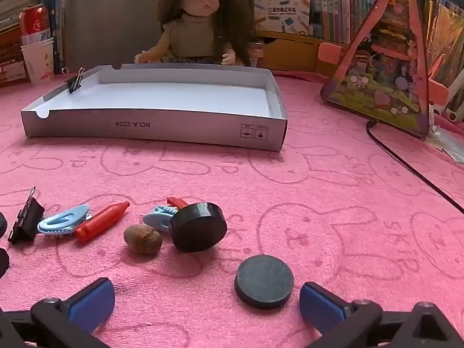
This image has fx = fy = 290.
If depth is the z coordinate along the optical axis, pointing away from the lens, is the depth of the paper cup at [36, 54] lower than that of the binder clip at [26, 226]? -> No.
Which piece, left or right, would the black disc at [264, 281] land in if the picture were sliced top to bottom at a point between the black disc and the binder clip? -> Right.
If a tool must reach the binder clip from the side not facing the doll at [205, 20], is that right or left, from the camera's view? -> Left.
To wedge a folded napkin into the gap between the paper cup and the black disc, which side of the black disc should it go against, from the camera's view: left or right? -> Left.
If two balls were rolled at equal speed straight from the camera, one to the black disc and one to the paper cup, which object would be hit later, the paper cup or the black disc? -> The paper cup.
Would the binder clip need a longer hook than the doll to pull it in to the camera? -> No.
